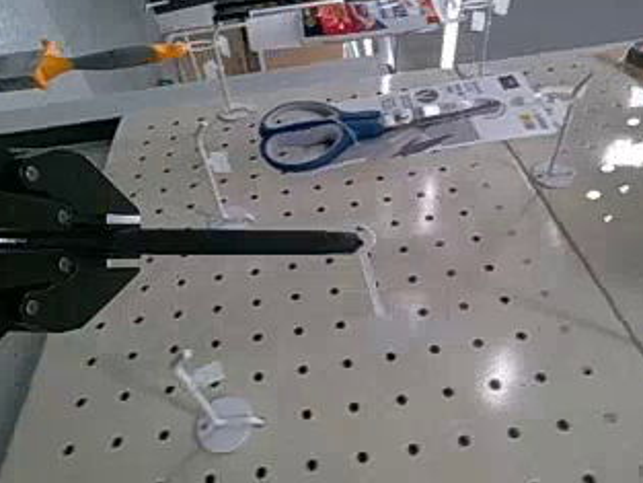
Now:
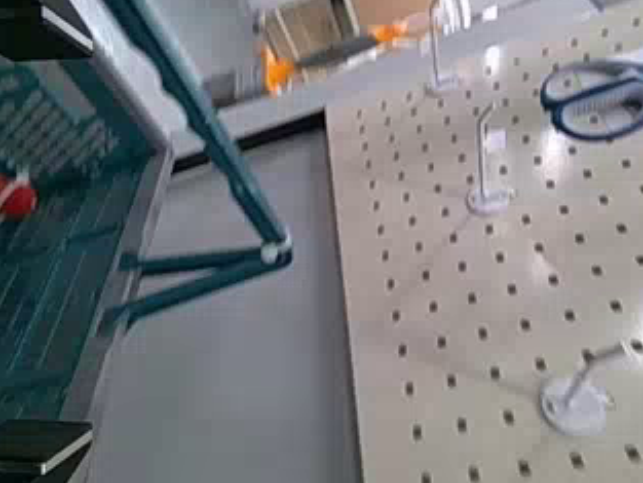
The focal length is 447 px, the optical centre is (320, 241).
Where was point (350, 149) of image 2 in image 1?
[127, 158]
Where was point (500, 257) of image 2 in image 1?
[218, 277]
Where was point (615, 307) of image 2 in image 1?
[297, 332]
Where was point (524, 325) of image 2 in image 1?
[214, 344]
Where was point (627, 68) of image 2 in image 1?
[333, 113]
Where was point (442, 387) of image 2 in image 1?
[114, 401]
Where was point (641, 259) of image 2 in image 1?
[334, 290]
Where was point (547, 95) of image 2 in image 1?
[265, 126]
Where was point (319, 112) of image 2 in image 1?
[113, 120]
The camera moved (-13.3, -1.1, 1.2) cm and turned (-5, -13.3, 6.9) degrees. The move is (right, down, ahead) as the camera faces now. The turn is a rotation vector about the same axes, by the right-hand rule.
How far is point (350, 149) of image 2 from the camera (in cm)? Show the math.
In image 1: (127, 158)
Lens distortion: small
Corrected for the turn = (127, 158) rotated by (5, 13.3, -6.9) degrees = (228, 141)
Parallax in x = 228 - 350 = -122 px
Pixels from centre = 228 - 320 = -92 px
Depth = (focal length * move right - pixels from centre * move ahead) / parallax = (447 * (-13.3) - (-92) * 1.2) / (-122) = (-5945.1 - (-110.4)) / (-122) = -5834.7 / (-122) = 47.8 cm
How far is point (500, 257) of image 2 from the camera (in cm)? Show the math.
In image 1: (218, 277)
Lens distortion: small
Corrected for the turn = (218, 277) rotated by (5, 13.3, -6.9) degrees = (326, 243)
Parallax in x = 326 - 500 = -174 px
Pixels from centre = 326 - 320 = 6 px
Depth = (focal length * move right - pixels from centre * move ahead) / parallax = (447 * (-13.3) - 6 * 1.2) / (-174) = (-5945.1 - 7.2) / (-174) = -5952.3 / (-174) = 34.2 cm
